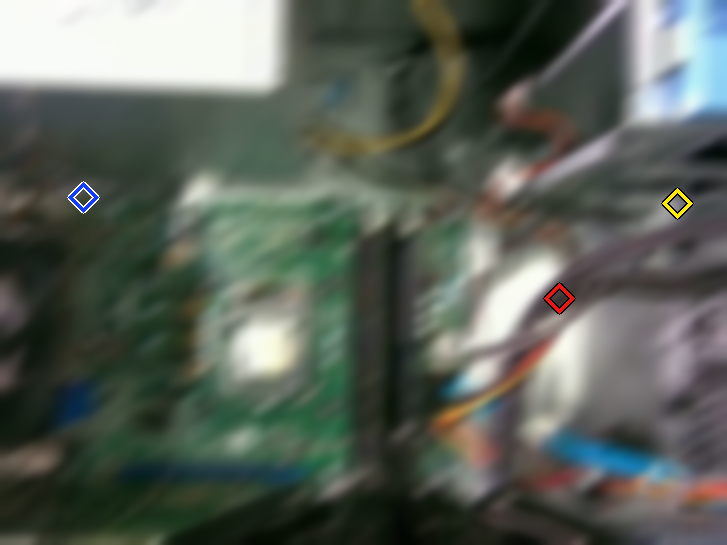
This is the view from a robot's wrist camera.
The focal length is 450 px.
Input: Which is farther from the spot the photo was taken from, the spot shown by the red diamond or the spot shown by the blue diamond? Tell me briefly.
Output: That would be the spot shown by the blue diamond.
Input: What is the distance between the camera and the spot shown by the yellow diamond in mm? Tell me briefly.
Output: The depth is 241 mm.
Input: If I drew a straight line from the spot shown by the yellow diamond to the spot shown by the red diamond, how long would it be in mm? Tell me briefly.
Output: About 89 mm, straight-line.
